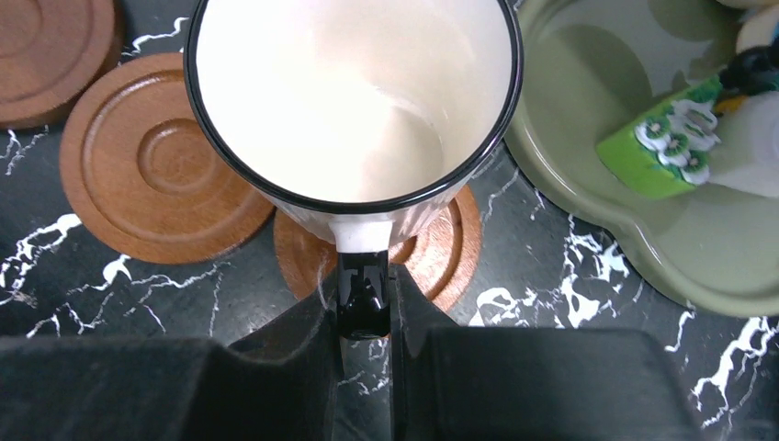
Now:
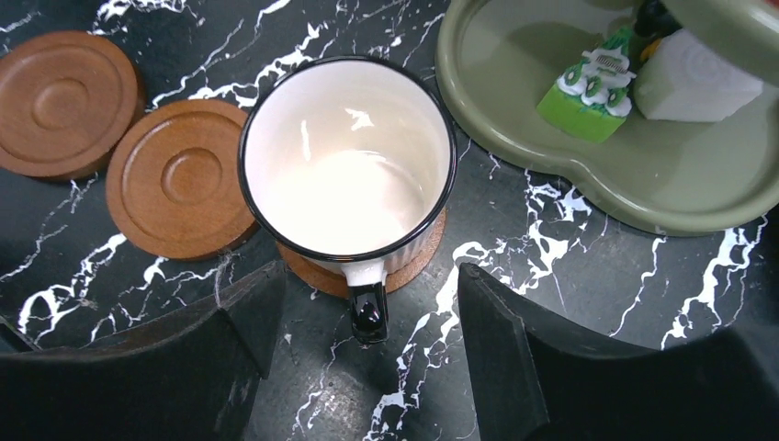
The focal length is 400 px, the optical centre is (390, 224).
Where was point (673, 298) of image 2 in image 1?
[689, 376]
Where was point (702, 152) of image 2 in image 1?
[749, 227]
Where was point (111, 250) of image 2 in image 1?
[61, 233]
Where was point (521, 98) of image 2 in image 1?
[581, 131]
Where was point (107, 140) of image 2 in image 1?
[67, 86]
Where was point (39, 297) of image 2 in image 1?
out of view
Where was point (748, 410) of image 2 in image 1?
on the gripper
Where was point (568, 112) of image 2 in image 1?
[636, 164]
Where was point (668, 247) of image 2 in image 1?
[694, 323]
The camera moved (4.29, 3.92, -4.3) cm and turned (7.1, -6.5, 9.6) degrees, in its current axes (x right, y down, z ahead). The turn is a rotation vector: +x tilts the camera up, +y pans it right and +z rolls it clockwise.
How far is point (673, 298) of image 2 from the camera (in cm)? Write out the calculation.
Match in image 1: (689, 376)
Lens distortion: small
Corrected for the turn = (689, 376) rotated by (-7.1, 6.5, -9.6) degrees = (816, 390)
Disparity in x = 816 - 673 = 143 px
Pixels from centre = 816 - 390 = 426 px
Depth = (focal length * move right - pixels from centre * move ahead) / disparity = (400 * 4.29 - 426 * (-4.3)) / 143 = (1716 - (-1831.8)) / 143 = 3547.8 / 143 = 24.8 cm
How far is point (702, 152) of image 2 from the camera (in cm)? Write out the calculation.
Match in image 1: (749, 227)
Lens distortion: small
Corrected for the turn = (749, 227) rotated by (-7.1, 6.5, -9.6) degrees = (839, 209)
Disparity in x = 839 - 702 = 137 px
Pixels from centre = 839 - 390 = 449 px
Depth = (focal length * move right - pixels from centre * move ahead) / disparity = (400 * 4.29 - 449 * (-4.3)) / 137 = (1716 - (-1930.7)) / 137 = 3646.7 / 137 = 26.6 cm
